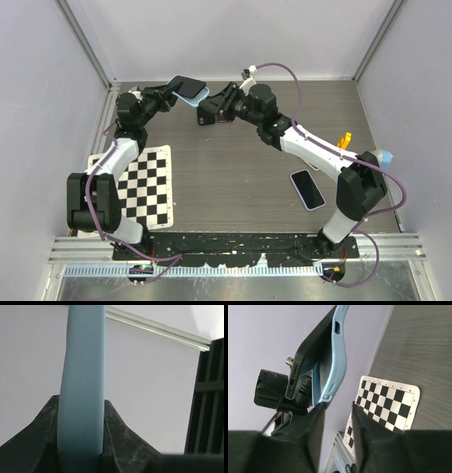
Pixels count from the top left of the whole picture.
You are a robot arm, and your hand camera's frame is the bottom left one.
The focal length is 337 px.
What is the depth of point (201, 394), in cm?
284.6
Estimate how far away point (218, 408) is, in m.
2.627
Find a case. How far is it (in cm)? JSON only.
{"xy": [80, 352], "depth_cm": 10.9}
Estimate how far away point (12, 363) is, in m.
0.903
